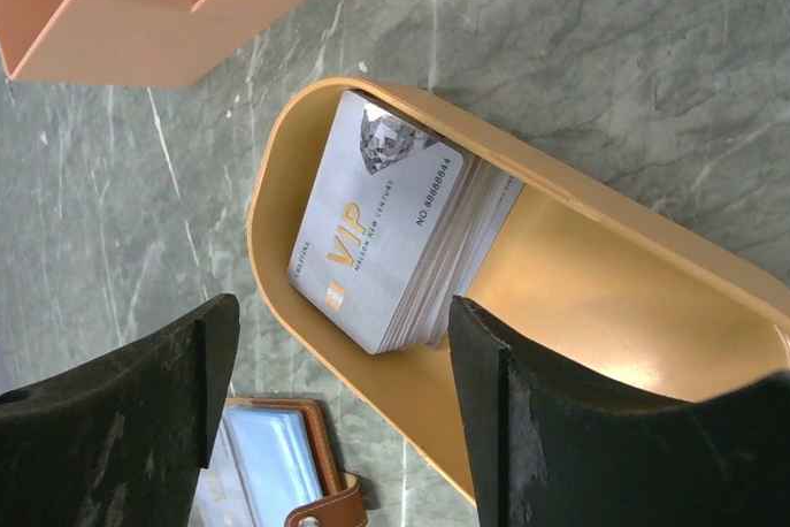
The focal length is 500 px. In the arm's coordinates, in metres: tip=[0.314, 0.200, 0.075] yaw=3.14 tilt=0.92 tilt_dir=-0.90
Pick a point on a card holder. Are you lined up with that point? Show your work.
Card holder: pixel (344, 506)
Going straight down, the gripper lands at: (408, 286)
Error right in the picture ≈ -0.047 m
Error up in the picture ≈ -0.124 m
Picture right, in the arm's axes = (cos(yaw), sin(yaw)) = (cos(3.14), sin(3.14)) = (-1.000, 0.002)
Picture up, in the arm's axes = (-sin(yaw), cos(yaw)) = (-0.002, -1.000)
Move = error right · picture right + error up · picture up = -0.047 · (-1.000, 0.002) + (-0.124) · (-0.002, -1.000) = (0.047, 0.124) m
Target = tip + move = (0.314, 0.200) + (0.047, 0.124) = (0.361, 0.324) m
Distance to move = √(0.047² + 0.124²) = 0.133 m
Lined up (within 0.02 m)? 0.133 ≥ 0.02, so no
